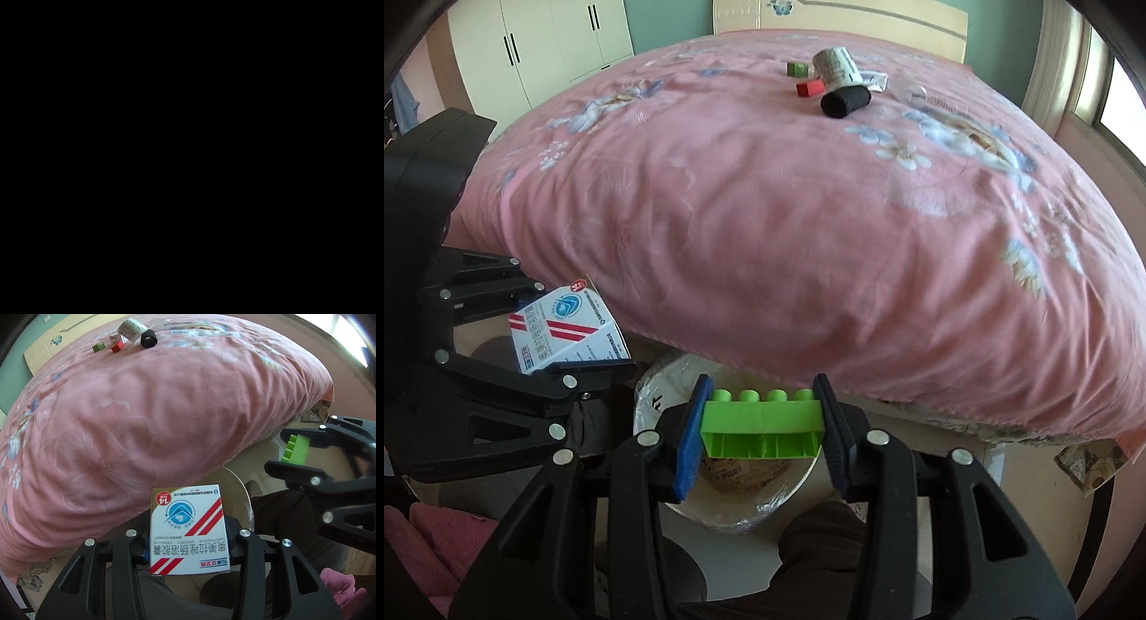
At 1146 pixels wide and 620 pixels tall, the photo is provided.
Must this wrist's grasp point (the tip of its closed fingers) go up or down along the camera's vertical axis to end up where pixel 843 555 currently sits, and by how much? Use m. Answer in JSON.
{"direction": "down", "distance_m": 0.239}

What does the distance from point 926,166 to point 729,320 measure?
21.4 centimetres

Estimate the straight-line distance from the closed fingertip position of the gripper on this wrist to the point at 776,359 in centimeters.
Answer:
11.5

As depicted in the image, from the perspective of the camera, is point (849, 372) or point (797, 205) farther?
point (849, 372)

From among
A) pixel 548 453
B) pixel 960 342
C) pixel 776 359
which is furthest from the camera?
pixel 776 359

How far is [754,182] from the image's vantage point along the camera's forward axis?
0.20 metres

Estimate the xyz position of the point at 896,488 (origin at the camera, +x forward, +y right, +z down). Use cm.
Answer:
(5.3, 3.1, 4.0)

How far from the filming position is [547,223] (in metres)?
0.24

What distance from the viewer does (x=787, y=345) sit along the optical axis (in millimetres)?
226

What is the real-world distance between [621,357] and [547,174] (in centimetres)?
30.0

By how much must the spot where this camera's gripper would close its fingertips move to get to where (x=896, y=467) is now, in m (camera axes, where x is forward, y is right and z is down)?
(-0.069, 0.032, 0.002)

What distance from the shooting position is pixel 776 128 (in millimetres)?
232

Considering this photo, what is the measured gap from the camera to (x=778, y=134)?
223 millimetres

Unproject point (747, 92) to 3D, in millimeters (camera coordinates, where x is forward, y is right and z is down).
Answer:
(330, -21, -312)

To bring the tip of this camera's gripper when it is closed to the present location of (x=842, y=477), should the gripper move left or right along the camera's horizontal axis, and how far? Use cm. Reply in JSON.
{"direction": "right", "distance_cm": 2.0}

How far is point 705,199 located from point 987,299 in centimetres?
21.6

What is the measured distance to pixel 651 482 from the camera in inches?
2.46

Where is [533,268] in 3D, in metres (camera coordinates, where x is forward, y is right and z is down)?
(0.280, -0.285, -0.055)

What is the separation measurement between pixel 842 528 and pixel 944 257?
0.38 metres

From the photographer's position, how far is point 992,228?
0.17 metres

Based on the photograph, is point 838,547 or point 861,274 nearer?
point 861,274

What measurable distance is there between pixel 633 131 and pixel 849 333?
0.30m

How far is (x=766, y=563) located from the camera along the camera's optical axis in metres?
0.45

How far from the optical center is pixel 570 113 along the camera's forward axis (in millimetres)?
412

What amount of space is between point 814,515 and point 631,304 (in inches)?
17.71

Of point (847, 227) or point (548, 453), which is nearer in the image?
point (548, 453)

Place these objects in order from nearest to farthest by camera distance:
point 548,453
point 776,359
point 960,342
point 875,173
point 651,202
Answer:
1. point 548,453
2. point 960,342
3. point 875,173
4. point 651,202
5. point 776,359
